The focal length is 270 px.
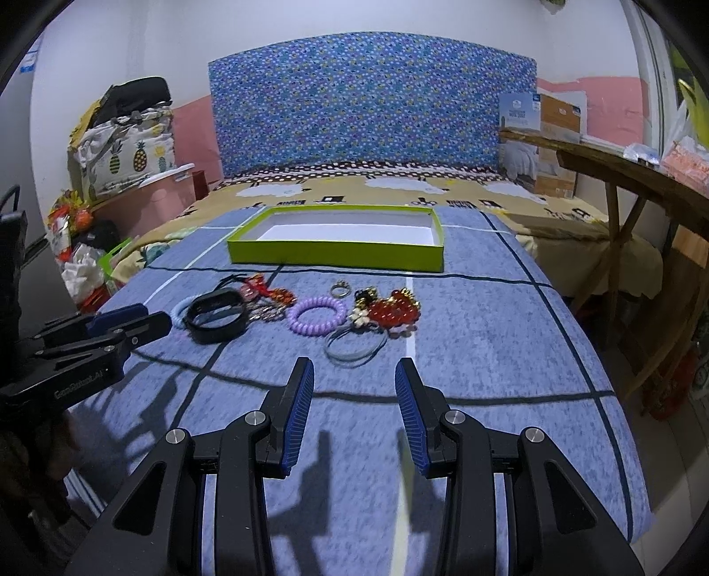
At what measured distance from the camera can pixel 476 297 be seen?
10.19 inches

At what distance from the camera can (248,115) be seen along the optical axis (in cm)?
124.3

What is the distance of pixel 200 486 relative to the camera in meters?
0.057

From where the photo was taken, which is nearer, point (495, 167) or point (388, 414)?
point (388, 414)

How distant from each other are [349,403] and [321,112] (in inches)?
60.45

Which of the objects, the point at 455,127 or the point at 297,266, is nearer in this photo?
the point at 297,266

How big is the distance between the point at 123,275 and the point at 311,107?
1240 mm

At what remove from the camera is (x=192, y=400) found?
0.164 metres

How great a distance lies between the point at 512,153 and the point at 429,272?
1328 mm

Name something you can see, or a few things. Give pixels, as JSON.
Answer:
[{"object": "grey hair ties", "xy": [354, 348]}]

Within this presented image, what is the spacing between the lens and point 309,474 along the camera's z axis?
126mm

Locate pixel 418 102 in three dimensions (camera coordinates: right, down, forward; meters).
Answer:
(0.358, -1.061, 1.173)

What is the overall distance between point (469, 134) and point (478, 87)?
0.310 meters

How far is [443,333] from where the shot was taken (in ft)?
0.718

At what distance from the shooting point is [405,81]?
110.9 cm

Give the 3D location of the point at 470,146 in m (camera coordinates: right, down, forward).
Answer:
(0.677, -0.865, 1.284)

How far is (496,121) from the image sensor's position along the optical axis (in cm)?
116.5

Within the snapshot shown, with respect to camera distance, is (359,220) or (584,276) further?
(584,276)
